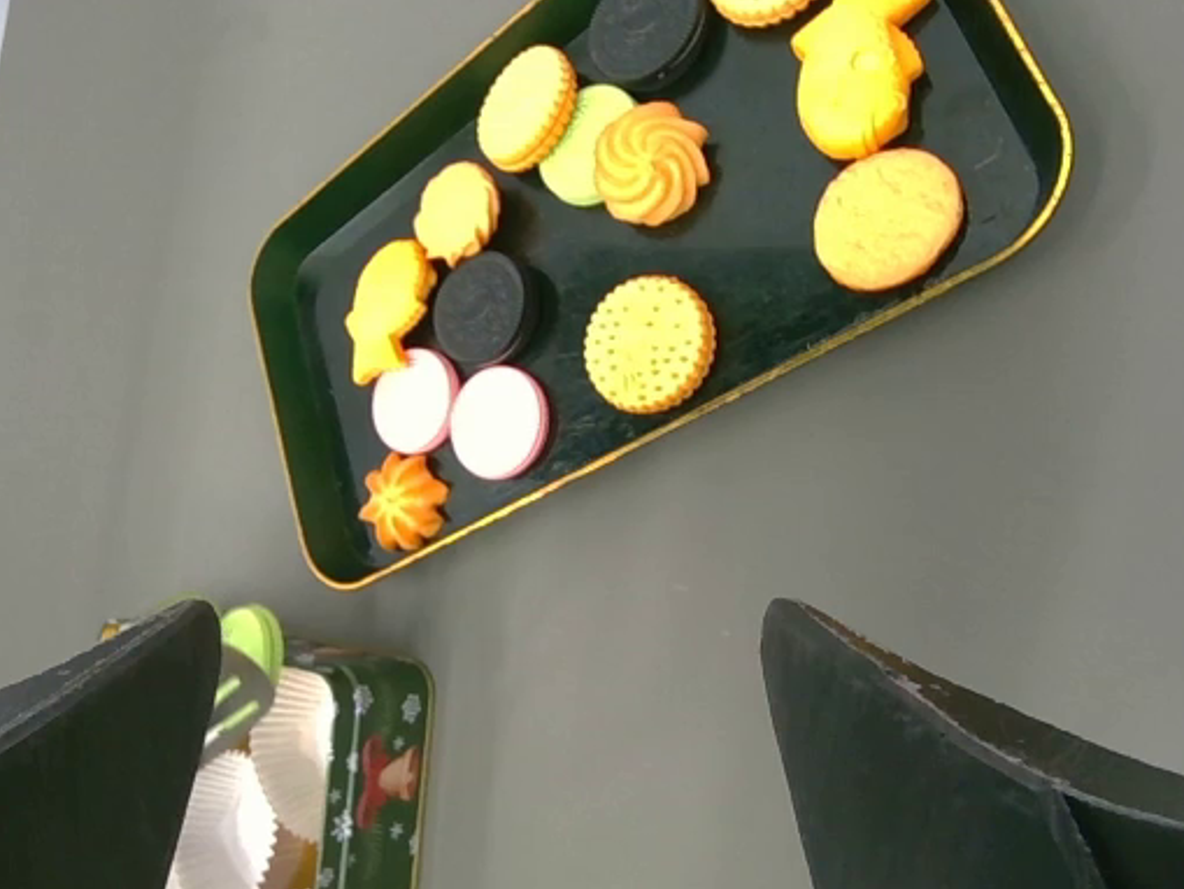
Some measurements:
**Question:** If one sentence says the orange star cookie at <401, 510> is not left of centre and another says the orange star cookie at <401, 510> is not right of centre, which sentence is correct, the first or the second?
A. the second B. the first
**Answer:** A

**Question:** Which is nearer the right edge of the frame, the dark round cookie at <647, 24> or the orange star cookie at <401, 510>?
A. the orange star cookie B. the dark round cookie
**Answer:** B

